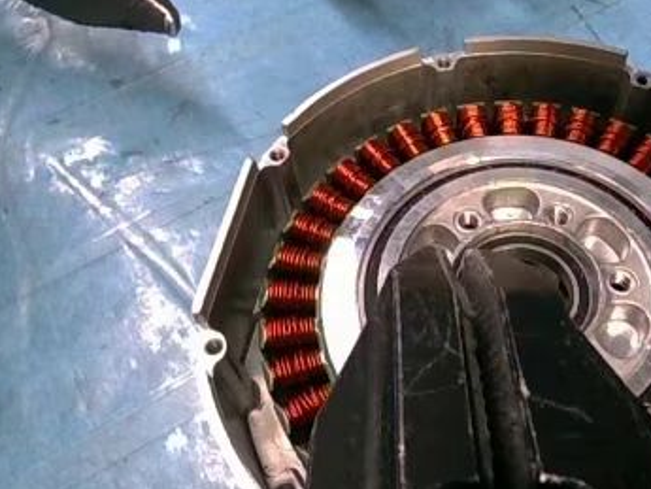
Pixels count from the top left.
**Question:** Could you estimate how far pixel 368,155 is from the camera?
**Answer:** 12.7 cm

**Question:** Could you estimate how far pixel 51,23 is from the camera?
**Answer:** 19.7 cm

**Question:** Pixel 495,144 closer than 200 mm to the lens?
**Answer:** Yep

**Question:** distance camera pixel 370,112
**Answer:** 13.0 cm

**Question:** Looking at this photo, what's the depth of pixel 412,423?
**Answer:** 6.3 cm

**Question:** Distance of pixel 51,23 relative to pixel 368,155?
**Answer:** 11.4 cm

